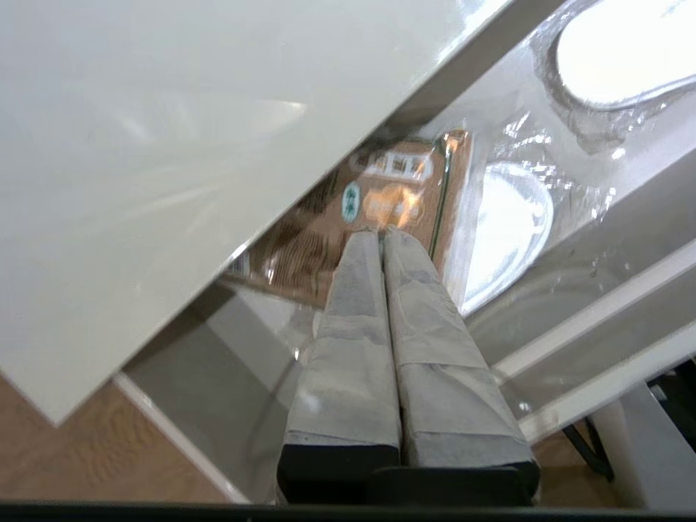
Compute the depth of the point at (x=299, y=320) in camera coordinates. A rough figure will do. approximately 56 centimeters
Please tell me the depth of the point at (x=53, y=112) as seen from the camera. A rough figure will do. approximately 34 centimeters
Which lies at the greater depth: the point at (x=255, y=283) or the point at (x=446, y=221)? the point at (x=255, y=283)
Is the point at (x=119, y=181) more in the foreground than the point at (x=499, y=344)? yes
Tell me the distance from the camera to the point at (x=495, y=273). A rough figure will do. approximately 49 centimeters
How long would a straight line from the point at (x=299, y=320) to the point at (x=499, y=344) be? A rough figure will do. approximately 23 centimeters
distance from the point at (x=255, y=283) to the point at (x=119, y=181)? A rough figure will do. approximately 22 centimeters
